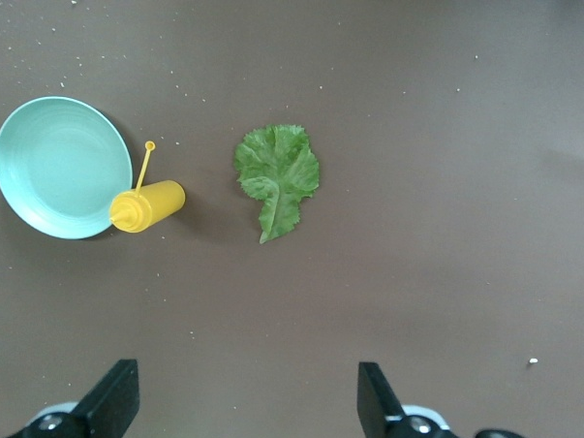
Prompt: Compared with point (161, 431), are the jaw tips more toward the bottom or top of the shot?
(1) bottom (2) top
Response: 2

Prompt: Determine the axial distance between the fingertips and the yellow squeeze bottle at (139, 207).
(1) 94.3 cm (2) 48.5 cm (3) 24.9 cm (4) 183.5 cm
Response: 3

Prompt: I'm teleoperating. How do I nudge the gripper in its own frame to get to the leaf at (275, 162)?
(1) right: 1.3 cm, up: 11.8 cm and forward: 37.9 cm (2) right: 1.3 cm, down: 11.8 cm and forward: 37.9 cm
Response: 1

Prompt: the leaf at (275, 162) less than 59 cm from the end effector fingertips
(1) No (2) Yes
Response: 2

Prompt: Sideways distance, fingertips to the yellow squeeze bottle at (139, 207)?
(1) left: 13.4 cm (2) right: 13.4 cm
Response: 1

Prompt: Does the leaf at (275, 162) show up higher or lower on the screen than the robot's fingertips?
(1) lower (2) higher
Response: 2

